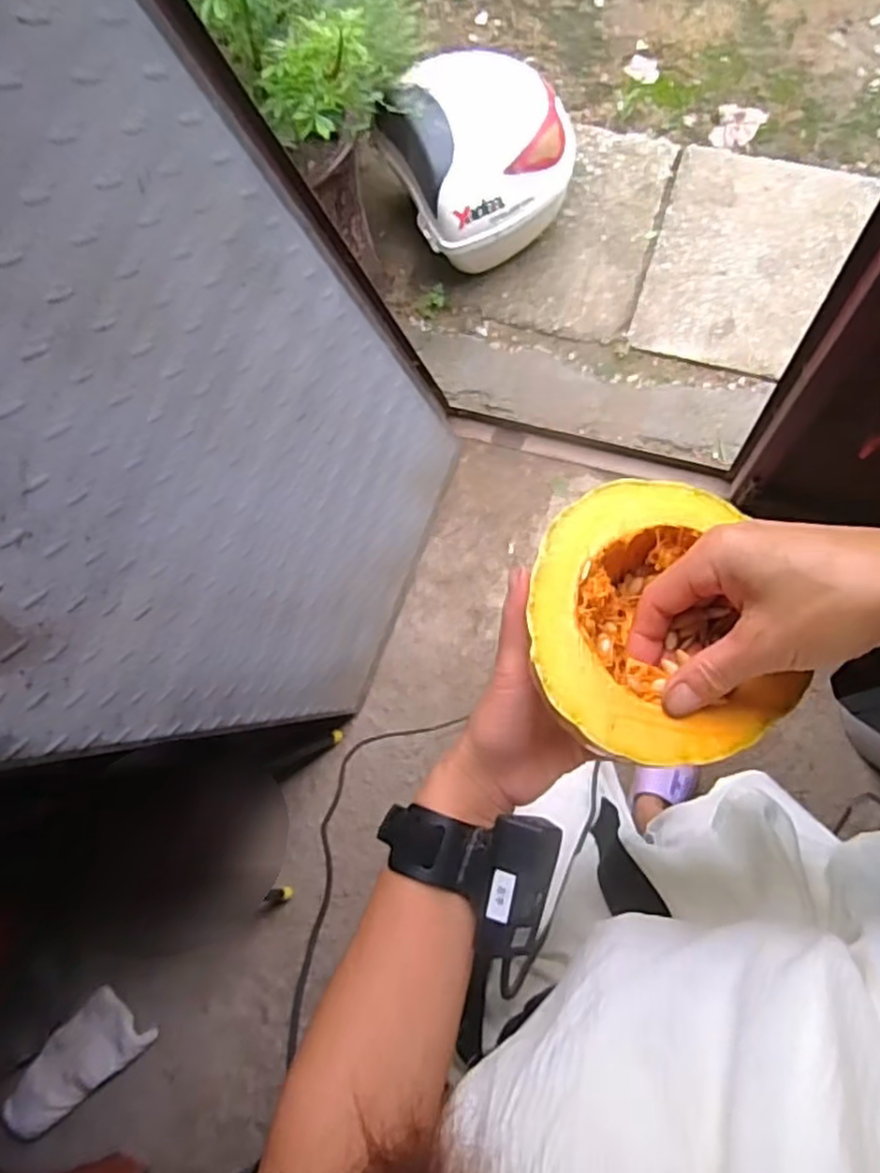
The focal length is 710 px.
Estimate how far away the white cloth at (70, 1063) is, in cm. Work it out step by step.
Endpoints: (9, 1132), (130, 1010)
Real size ≈ 33.1 cm
Size in the image = √((130 - 9)² + (1132 - 1010)²) = 172 px
Distance = focal length × real size / size in the image = 710 × 33.1 / 172 = 136.6 cm
